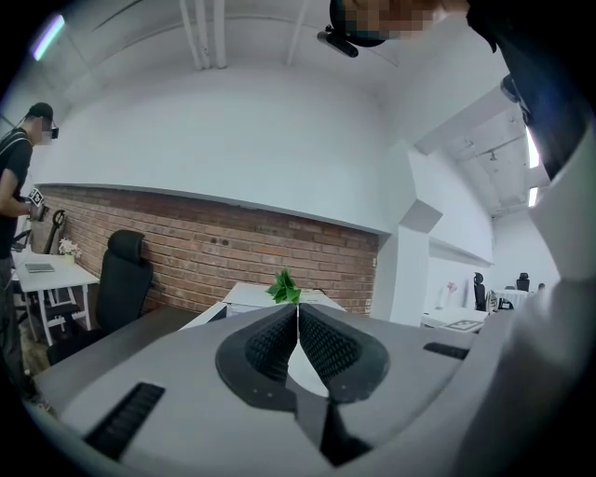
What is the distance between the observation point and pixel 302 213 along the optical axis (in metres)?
0.759

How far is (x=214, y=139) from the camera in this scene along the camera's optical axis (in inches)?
26.24

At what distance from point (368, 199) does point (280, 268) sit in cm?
71.4

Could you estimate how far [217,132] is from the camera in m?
0.674

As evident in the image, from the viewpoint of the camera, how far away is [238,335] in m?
0.060

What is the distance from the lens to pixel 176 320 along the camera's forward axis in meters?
0.512

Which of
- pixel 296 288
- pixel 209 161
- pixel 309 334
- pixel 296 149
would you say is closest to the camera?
pixel 309 334

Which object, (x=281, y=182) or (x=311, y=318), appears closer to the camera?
(x=311, y=318)

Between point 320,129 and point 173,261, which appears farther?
point 320,129

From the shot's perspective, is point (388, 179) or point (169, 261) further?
point (388, 179)

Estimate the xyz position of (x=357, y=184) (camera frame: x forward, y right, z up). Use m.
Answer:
(0.848, 0.391, 0.339)

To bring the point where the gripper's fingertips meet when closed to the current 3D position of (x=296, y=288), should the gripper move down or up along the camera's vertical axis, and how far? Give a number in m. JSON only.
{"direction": "down", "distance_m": 0.142}

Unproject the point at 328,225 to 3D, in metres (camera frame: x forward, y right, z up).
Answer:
(0.910, 0.204, 0.070)

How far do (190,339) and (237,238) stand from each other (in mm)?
775

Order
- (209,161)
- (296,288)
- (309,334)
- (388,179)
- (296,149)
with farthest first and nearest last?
(388,179) → (296,149) → (209,161) → (296,288) → (309,334)

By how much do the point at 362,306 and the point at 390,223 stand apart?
2.059ft

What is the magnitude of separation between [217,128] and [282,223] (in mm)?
743

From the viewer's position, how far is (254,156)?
71.1 cm

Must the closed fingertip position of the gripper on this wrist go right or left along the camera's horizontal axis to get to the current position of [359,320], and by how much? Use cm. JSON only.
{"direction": "right", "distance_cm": 3.1}

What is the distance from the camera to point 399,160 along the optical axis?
83.4 cm

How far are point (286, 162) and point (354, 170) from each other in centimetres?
46.1

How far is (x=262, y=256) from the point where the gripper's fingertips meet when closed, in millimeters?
712

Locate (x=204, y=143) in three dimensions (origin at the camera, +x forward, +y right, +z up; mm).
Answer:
(649, -547, 547)

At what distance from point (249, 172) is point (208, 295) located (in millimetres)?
723

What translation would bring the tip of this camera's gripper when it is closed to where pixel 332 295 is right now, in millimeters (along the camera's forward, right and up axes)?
(750, 224, -334)

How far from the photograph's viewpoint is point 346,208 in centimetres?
80.4

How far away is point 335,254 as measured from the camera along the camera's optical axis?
89.9cm
